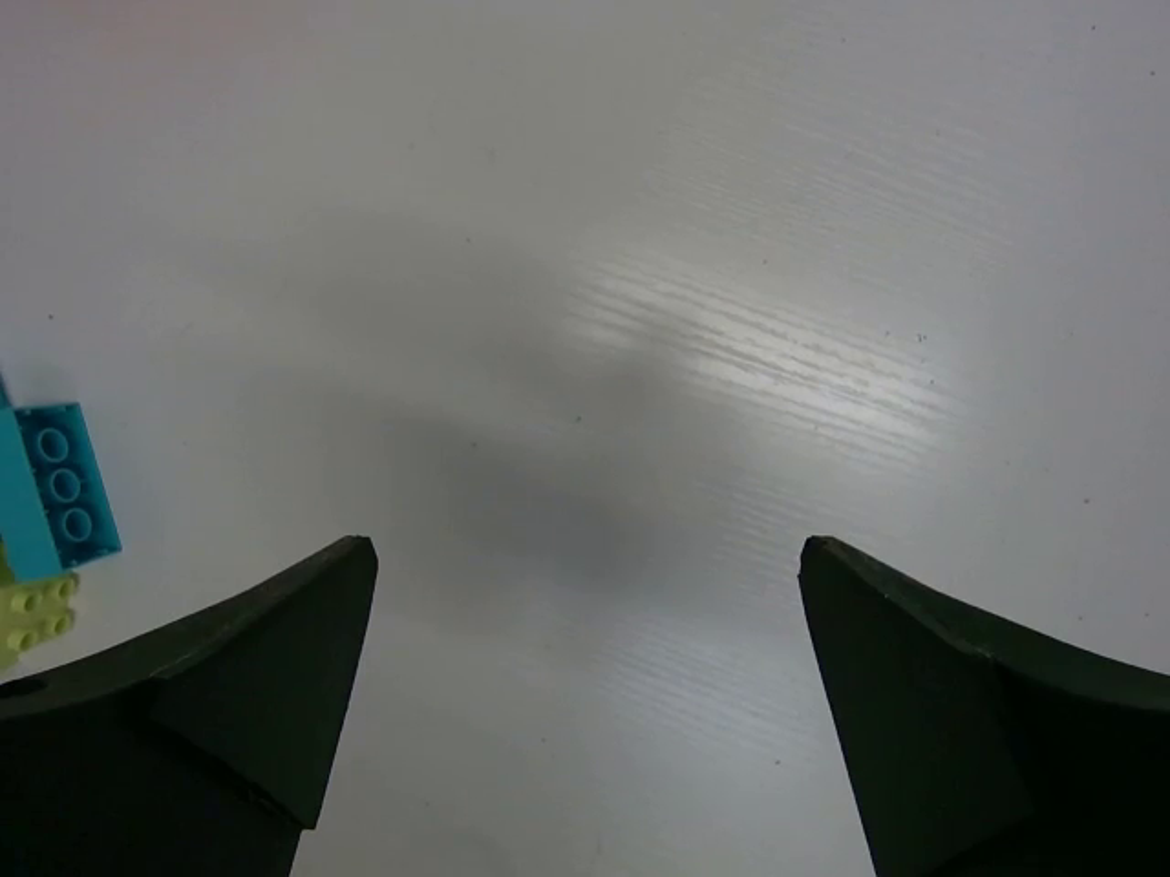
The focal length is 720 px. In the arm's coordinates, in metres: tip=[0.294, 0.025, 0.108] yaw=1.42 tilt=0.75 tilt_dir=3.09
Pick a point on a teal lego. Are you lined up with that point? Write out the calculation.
Teal lego: at (59, 528)
Going straight down, the gripper lands at: (619, 468)
Gap right in the image ≈ -0.210 m
Gap up in the image ≈ -0.021 m
Image right, in the arm's axes = (cos(yaw), sin(yaw)) = (cos(1.42), sin(1.42)) = (0.150, 0.989)
Image up, in the arm's axes = (-sin(yaw), cos(yaw)) = (-0.989, 0.150)
Move = gap right × image right + gap up × image up = -0.210 × (0.150, 0.989) + (-0.021) × (-0.989, 0.150) = (-0.011, -0.211) m
New position = tip + move = (0.294, 0.025) + (-0.011, -0.211) = (0.283, -0.186) m
Distance to move = √((-0.011)² + (-0.211)²) = 0.211 m
Lined up (within 0.02 m)? 0.211 ≥ 0.02, so no
